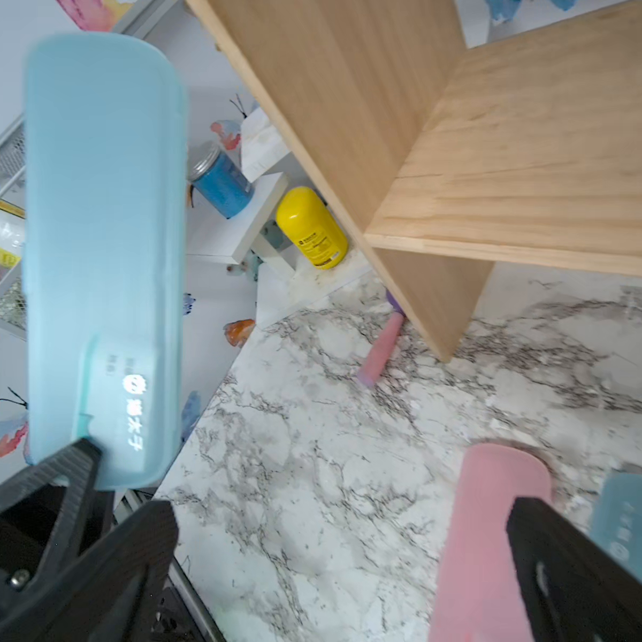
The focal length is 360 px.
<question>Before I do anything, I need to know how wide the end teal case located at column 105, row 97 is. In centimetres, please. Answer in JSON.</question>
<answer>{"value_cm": 8}</answer>
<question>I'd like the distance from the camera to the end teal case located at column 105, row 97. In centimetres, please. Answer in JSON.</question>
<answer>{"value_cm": 17}</answer>
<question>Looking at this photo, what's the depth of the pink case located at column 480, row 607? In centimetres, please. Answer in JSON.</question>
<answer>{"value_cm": 30}</answer>
